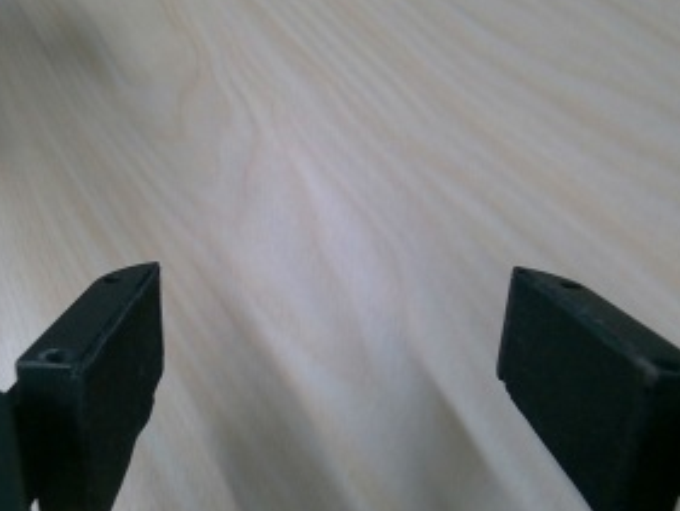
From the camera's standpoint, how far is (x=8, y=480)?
4.7 cm

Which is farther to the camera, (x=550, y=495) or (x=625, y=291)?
(x=625, y=291)

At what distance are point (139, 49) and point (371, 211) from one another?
0.11 metres

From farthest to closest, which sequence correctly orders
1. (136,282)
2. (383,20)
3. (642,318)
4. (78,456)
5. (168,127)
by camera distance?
(383,20) → (168,127) → (642,318) → (136,282) → (78,456)

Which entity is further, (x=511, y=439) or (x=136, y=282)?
(x=511, y=439)

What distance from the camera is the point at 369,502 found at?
0.11 m

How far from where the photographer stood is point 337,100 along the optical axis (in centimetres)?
17.7

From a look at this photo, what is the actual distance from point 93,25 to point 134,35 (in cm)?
1.8

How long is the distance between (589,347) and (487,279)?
2.64 inches

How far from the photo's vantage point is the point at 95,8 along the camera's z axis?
0.20 metres

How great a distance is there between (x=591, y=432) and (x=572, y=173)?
10.7cm

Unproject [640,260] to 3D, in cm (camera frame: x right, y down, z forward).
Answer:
(8.0, 0.1, 15.2)

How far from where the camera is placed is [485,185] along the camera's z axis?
162mm

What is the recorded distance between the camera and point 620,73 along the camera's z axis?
19.1 cm

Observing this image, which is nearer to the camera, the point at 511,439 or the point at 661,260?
the point at 511,439

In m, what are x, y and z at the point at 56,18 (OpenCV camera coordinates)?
(-0.110, -0.093, 0.193)

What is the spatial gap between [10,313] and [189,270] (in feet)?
0.16

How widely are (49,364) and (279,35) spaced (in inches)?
6.49

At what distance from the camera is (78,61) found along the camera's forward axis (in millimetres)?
181

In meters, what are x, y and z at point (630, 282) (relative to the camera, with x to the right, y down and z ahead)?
(0.076, 0.007, 0.148)

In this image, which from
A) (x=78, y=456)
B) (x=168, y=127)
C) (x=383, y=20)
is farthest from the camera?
(x=383, y=20)

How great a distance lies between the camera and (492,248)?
150 millimetres

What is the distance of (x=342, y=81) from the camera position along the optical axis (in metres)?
0.18
